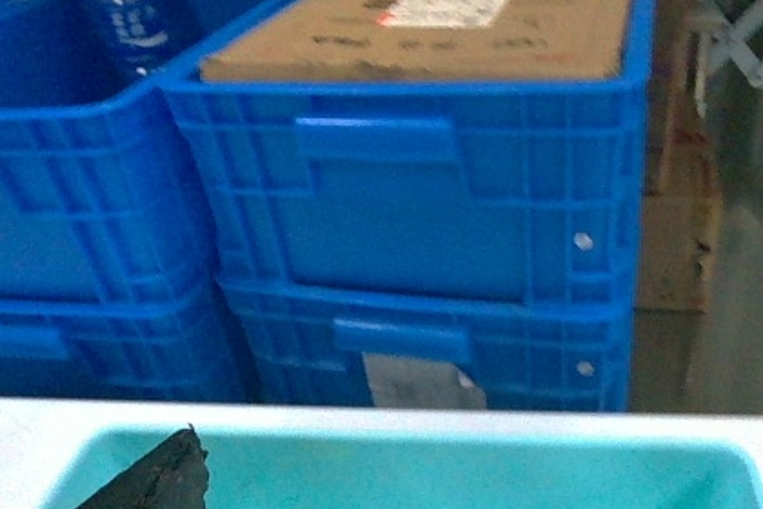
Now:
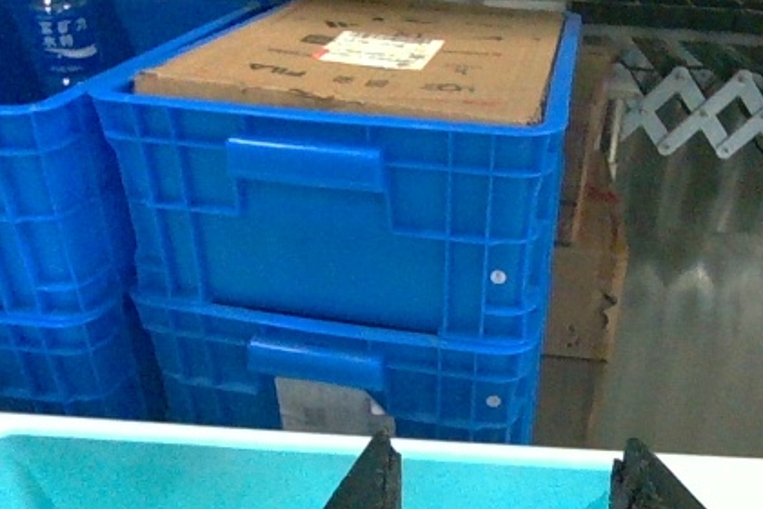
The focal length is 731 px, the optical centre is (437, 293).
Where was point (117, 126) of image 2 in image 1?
[188, 116]
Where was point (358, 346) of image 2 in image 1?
[443, 319]
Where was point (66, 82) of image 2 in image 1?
[140, 72]
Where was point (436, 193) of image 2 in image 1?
[513, 158]
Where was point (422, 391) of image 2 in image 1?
[511, 361]
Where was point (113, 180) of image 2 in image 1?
[191, 169]
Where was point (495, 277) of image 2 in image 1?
[579, 241]
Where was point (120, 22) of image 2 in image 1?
[188, 6]
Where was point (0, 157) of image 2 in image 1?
[82, 157]
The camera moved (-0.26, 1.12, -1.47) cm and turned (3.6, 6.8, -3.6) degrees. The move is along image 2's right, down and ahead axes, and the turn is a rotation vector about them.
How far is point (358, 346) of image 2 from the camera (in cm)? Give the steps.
In image 1: (443, 319)
Lens distortion: small
Without the rotation = (443, 319) rotated by (-3.6, -6.8, 3.6) degrees = (353, 363)
Shift in y = 363 − 346 = 17 px
Pixels from centre = 363 − 293 = 70 px
Depth = (focal length × move down − pixels from centre × move ahead) ÷ shift = (731 × 1.12 − 70 × (-1.47)) ÷ 17 = (818.72 − (-102.9)) ÷ 17 = 921.62 ÷ 17 = 54.2 cm
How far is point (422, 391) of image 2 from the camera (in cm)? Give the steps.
In image 1: (511, 361)
Lens distortion: small
Without the rotation = (511, 361) rotated by (-3.6, -6.8, 3.6) degrees = (418, 409)
Shift in y = 409 − 391 = 18 px
Pixels from centre = 409 − 293 = 116 px
Depth = (focal length × move down − pixels from centre × move ahead) ÷ shift = (731 × 1.12 − 116 × (-1.47)) ÷ 18 = (818.72 − (-170.52)) ÷ 18 = 989.24 ÷ 18 = 55.0 cm
